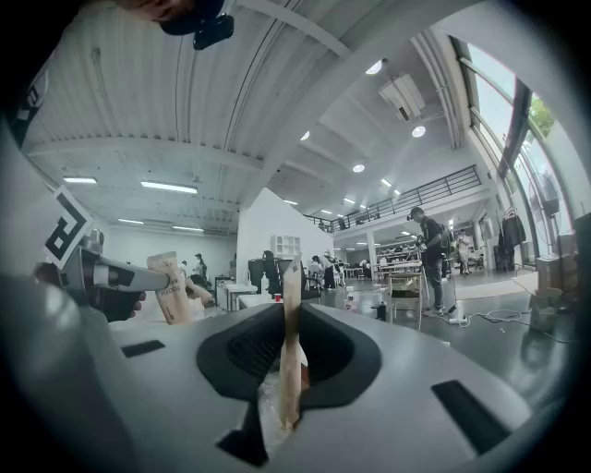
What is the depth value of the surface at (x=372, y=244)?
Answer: The surface at (x=372, y=244) sits 5.65m from the camera.
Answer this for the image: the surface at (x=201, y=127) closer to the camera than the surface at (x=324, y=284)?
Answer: yes
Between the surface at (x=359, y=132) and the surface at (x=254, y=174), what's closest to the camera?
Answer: Checking the surface at (x=359, y=132) against the surface at (x=254, y=174), the one with less depth is the surface at (x=254, y=174).
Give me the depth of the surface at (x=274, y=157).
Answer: The camera is separated from the surface at (x=274, y=157) by 1.85m.
